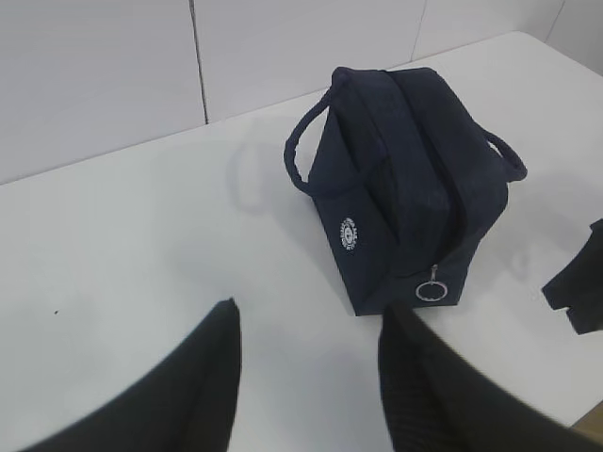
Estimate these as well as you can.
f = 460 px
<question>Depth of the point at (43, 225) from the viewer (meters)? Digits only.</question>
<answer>0.557</answer>
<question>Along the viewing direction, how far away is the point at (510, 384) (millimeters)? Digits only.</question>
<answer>461</answer>
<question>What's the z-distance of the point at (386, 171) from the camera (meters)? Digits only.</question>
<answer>0.400</answer>
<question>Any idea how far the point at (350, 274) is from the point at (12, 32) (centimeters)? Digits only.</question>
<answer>43.2</answer>
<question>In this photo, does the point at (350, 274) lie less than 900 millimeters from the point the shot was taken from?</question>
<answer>yes</answer>
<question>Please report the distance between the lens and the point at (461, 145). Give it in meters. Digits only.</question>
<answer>0.400</answer>
